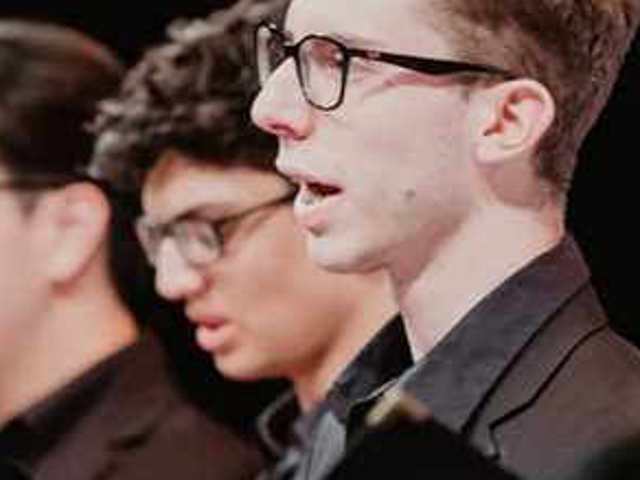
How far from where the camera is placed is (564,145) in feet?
20.5

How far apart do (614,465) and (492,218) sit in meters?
0.76

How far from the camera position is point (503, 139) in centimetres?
613

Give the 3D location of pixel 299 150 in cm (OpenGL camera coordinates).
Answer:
(-3, 12, -622)

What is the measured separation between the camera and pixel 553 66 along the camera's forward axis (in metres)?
6.25

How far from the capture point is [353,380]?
257 inches

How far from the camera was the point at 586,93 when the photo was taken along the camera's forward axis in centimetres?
634

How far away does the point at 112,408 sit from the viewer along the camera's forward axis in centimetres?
888

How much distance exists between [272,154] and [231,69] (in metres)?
0.20

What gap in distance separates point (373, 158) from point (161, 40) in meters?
4.56

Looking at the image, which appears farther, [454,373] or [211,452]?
[211,452]

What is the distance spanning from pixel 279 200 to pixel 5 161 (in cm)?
118

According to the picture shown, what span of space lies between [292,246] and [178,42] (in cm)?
41

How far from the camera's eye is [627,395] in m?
5.68

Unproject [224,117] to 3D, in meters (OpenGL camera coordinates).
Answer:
(-0.17, 0.21, -8.28)

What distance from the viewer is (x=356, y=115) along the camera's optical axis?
615 centimetres

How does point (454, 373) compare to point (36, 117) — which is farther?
point (36, 117)

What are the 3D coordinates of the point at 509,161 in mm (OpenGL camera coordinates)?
(243, 101, -6138)

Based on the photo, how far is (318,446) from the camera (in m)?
6.52

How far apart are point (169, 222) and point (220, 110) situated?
22 cm
